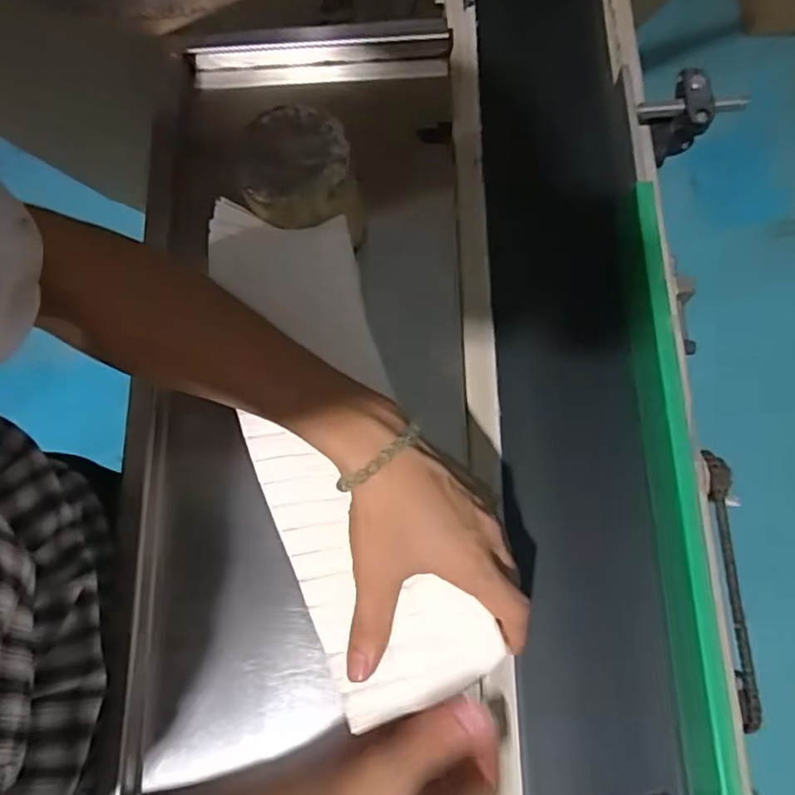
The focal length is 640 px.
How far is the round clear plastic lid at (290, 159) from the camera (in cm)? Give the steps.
Endpoints: (297, 105), (297, 228)
Physical size ≈ 8.3 cm
Size in the image = 228 - 105 = 123 px
Depth = focal length × physical size / size in the image = 640 × 8.3 / 123 = 43.2 cm
